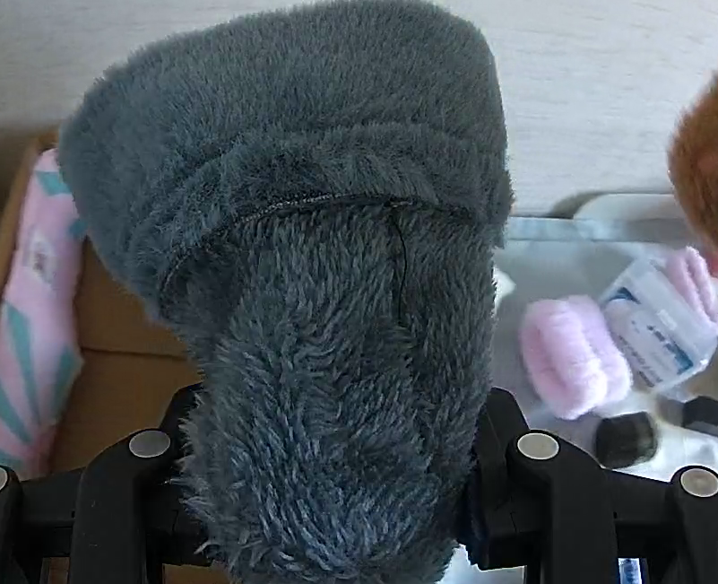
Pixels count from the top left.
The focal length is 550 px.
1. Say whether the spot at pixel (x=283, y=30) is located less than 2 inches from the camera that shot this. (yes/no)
No
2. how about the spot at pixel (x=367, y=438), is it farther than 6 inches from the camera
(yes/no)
No
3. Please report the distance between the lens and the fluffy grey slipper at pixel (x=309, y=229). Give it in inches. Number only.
2.8
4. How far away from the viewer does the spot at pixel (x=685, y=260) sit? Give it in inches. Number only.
13.3
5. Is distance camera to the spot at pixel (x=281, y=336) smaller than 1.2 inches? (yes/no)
No
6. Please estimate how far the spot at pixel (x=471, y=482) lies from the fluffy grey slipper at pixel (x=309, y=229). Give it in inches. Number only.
1.8
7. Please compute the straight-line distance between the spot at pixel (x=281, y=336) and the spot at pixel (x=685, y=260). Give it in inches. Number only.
14.1
